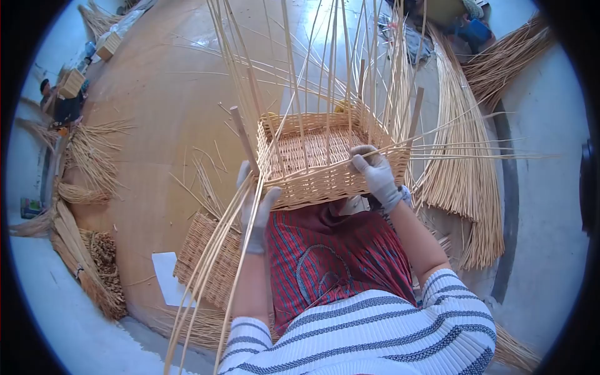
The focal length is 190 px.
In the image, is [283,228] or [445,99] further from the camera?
[445,99]

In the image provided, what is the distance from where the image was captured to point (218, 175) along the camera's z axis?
0.92 meters

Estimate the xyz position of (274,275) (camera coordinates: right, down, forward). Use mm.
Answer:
(-73, 246, 496)

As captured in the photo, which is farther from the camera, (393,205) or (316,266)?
(316,266)

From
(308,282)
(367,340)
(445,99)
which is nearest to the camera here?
(367,340)

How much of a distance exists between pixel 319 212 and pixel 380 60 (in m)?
0.98

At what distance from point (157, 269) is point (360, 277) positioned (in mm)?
1082

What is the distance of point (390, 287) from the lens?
0.46 meters

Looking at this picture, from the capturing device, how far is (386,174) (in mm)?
393

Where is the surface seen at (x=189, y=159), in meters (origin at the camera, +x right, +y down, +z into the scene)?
(-0.610, -0.154, 0.926)

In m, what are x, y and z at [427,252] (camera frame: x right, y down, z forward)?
(0.285, 0.147, 0.348)

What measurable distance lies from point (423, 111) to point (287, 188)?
1021 mm

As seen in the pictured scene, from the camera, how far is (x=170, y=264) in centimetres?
79.9

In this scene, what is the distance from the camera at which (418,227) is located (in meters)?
0.36

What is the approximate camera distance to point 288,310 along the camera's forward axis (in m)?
0.47

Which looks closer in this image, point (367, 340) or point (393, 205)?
point (367, 340)

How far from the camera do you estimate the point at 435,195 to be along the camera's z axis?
85.0 centimetres

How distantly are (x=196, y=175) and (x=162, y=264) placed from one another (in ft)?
1.79

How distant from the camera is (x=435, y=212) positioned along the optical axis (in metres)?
0.87

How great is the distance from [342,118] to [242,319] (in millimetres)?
779

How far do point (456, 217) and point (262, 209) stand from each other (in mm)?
1121

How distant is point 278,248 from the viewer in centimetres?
49.3

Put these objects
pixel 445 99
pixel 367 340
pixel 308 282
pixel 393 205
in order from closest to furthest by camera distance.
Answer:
pixel 367 340
pixel 393 205
pixel 308 282
pixel 445 99
